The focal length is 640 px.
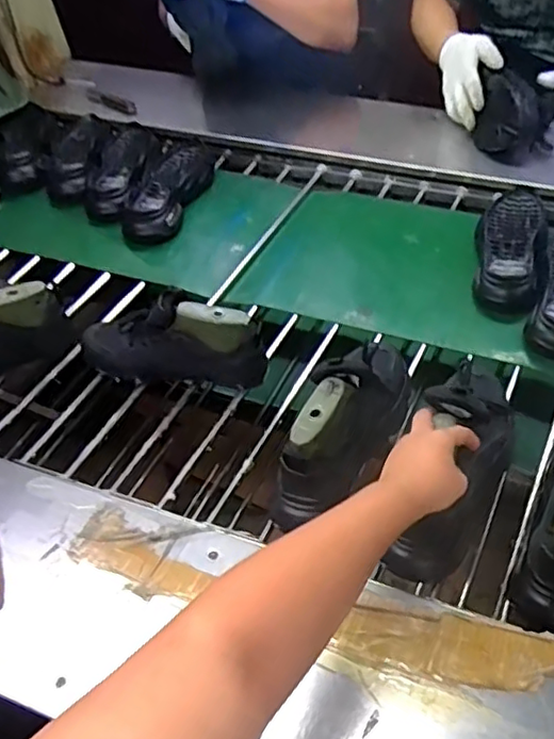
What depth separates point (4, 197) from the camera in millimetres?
1521

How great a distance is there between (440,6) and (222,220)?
764mm

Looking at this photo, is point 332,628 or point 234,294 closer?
point 332,628

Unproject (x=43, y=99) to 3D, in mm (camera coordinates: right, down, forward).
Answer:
(-576, -666, 1855)

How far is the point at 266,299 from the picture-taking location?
114.4cm

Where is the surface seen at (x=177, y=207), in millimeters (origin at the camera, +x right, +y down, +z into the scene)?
(-181, -301, 1333)

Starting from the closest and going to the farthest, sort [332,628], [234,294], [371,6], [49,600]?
1. [332,628]
2. [49,600]
3. [234,294]
4. [371,6]

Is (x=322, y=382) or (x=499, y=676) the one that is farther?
(x=322, y=382)

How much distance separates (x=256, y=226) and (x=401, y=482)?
86.8 centimetres

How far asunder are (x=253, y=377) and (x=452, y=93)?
82.3 centimetres

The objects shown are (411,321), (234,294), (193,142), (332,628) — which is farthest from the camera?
(193,142)

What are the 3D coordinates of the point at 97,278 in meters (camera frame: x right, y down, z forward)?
(-0.311, -0.151, 1.236)

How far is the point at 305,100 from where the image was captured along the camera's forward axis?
186.2cm

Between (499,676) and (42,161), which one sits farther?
(42,161)

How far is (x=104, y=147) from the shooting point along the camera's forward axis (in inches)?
60.26

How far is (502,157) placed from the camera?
128.0cm

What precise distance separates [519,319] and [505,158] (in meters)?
0.441

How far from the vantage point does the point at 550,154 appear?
51.51 inches

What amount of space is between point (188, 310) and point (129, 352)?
112mm

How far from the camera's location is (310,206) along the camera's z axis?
51.14 inches

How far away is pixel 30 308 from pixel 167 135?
65.8 cm

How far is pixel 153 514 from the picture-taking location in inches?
30.58

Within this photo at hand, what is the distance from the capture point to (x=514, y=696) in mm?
536
